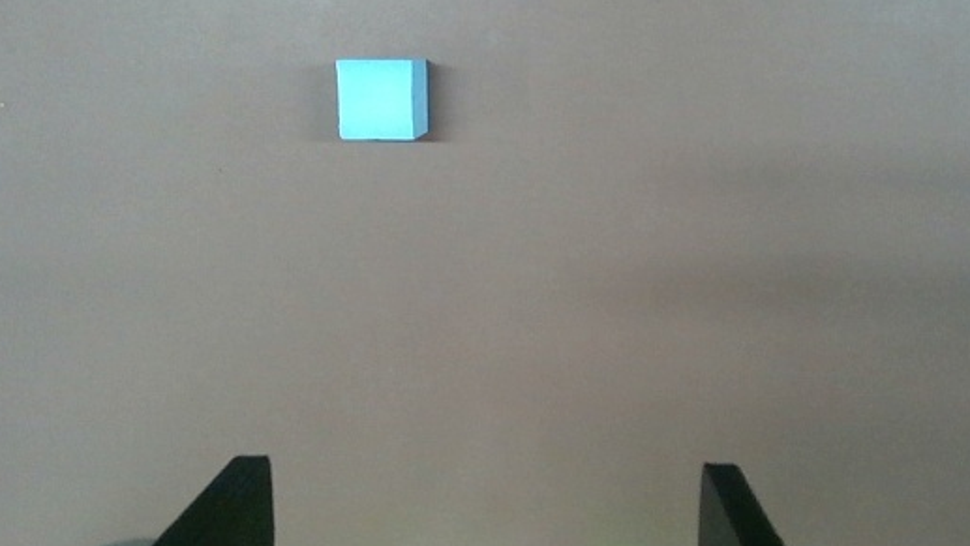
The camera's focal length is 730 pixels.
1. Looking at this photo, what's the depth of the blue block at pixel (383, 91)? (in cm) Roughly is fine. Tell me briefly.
From the lens, the blue block at pixel (383, 91) is about 55 cm away.
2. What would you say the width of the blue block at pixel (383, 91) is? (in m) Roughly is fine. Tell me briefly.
The real-world width of the blue block at pixel (383, 91) is close to 0.07 m.
